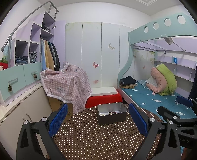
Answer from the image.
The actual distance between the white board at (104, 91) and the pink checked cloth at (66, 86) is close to 84 centimeters.
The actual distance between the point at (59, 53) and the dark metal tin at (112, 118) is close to 150 centimeters.
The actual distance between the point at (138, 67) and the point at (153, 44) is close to 71 centimeters.
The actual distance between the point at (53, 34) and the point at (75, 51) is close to 63 centimeters.
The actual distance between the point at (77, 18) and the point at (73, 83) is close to 146 centimeters.
